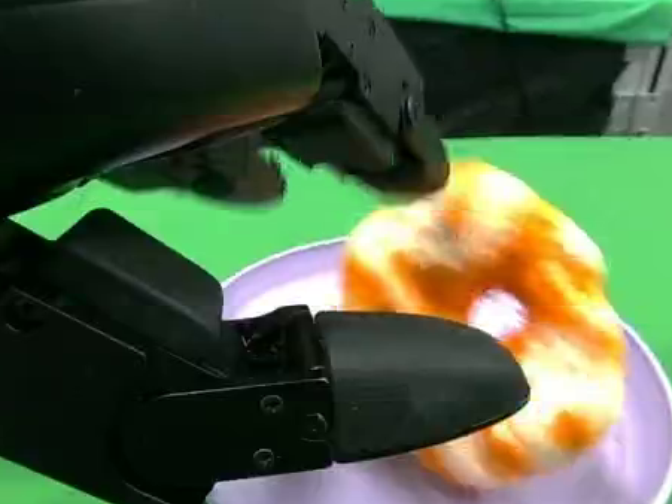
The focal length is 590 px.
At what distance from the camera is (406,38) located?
84.4 cm

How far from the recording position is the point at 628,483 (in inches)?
7.81

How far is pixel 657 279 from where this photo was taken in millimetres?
335

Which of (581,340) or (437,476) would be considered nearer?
(581,340)

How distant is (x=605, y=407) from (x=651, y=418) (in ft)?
0.223

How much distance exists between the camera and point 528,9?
0.831 m

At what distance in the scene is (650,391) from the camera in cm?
22.8

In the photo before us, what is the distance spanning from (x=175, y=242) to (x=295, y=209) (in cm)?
8.8

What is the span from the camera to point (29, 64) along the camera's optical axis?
0.190 feet

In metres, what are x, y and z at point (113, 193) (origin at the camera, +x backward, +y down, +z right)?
(-0.435, -0.044, -0.165)

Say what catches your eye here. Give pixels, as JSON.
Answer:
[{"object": "bread", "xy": [519, 288]}]

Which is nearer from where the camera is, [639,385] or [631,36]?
[639,385]

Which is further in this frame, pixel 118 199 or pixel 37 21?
pixel 118 199

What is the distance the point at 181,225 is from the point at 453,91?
60.9 cm

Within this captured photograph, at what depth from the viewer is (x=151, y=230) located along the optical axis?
0.386 m

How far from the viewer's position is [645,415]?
0.723 feet

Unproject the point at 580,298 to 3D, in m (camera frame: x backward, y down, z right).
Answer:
(-0.173, 0.014, 0.072)

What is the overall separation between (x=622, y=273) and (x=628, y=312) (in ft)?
0.133
